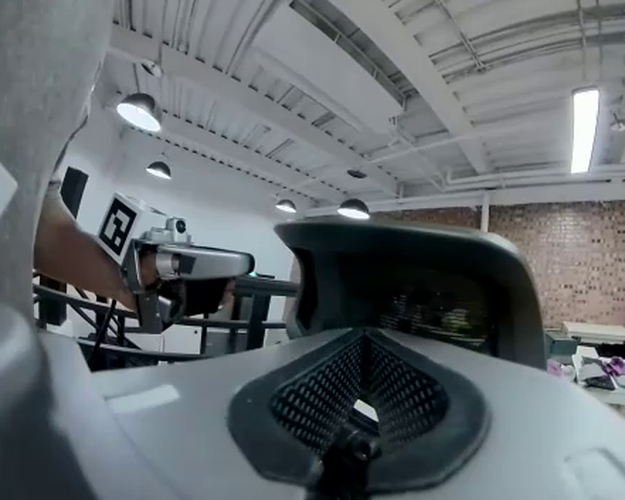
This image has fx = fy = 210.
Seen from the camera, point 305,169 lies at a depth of 4.8 m.
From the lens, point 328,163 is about 4.2 m away.
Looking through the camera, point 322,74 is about 1.6 m away.
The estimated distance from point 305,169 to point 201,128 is 2.3 m.
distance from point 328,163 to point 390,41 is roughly 3.1 m
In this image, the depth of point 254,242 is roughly 6.4 m.
